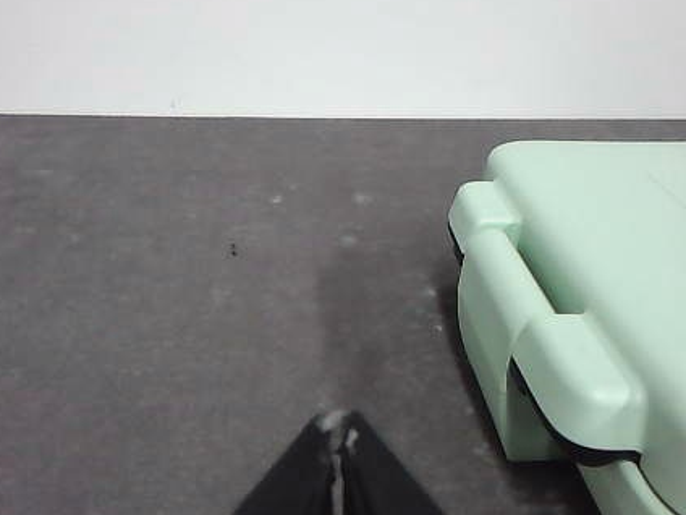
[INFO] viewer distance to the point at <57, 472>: 0.295 metres
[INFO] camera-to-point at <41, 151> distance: 0.616 metres
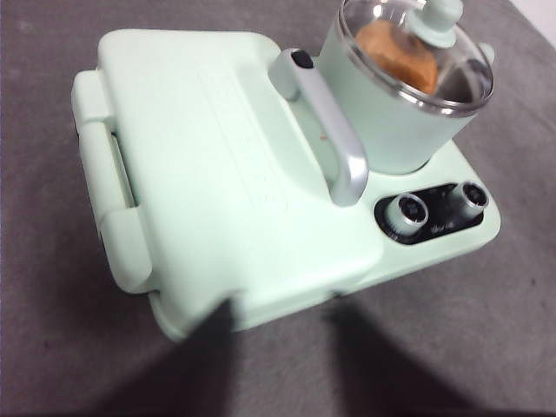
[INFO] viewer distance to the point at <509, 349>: 0.392 metres
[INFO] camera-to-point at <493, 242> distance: 0.465 metres
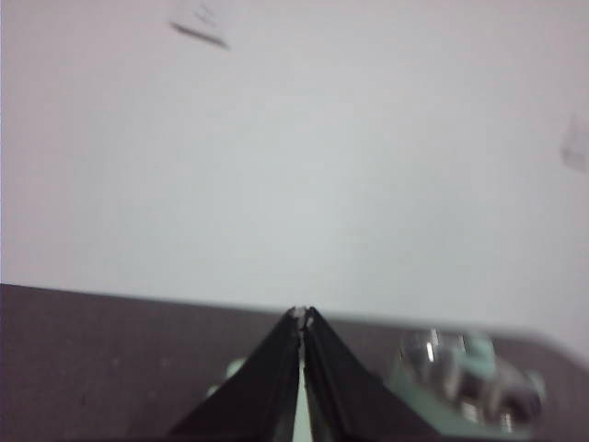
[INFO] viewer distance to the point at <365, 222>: 0.850 metres
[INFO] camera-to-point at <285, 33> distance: 0.706 metres
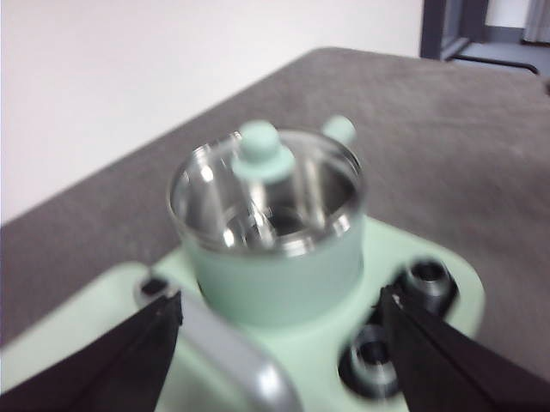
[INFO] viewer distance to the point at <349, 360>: 0.277 metres
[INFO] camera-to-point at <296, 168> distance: 0.374 metres
